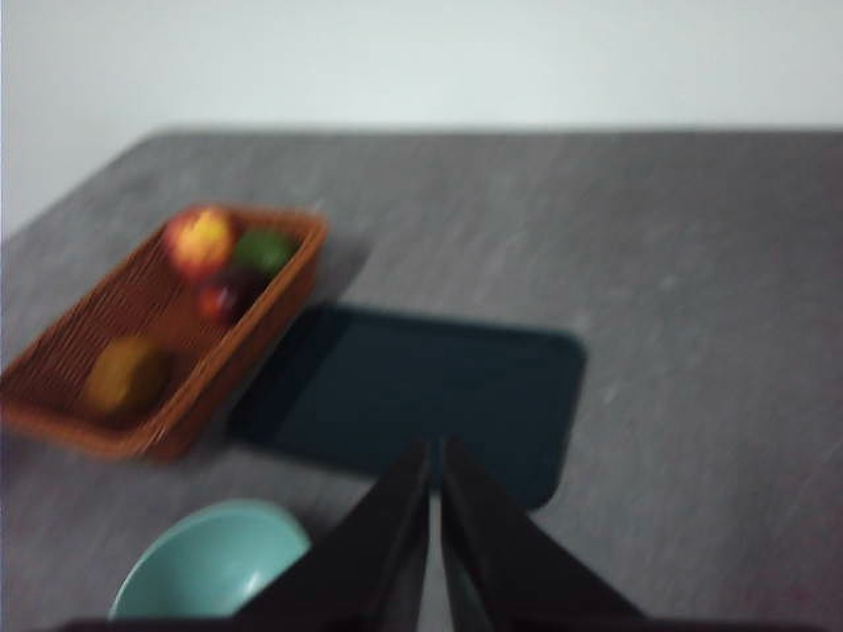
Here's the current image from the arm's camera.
For the teal bowl at (220, 553) to get to the dark tray at (358, 382), it must be dragged across the image to the right.
The dark tray at (358, 382) is the target; the vertical direction the teal bowl at (220, 553) needs to travel in the image is up.
